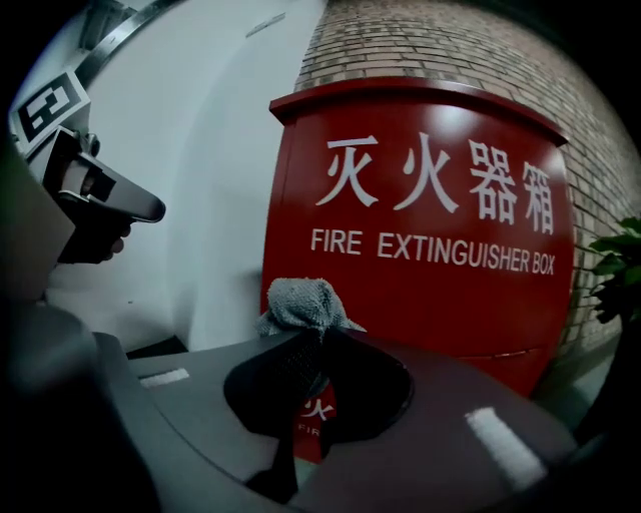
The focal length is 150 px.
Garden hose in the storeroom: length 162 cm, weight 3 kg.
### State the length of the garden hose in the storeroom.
The garden hose is 162 cm long.

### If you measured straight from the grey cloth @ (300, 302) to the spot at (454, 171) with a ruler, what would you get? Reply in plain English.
That's roughly 147 mm.

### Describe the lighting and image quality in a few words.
Dim, slightly soft, with dark fisheye corners

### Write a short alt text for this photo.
Gripper holding a cloth by a fire extinguisher box

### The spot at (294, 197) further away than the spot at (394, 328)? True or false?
True.

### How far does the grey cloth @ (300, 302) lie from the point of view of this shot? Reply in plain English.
I'd estimate 97 mm.

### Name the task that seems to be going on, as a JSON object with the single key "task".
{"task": "wiping a fire extinguisher box with a cloth"}

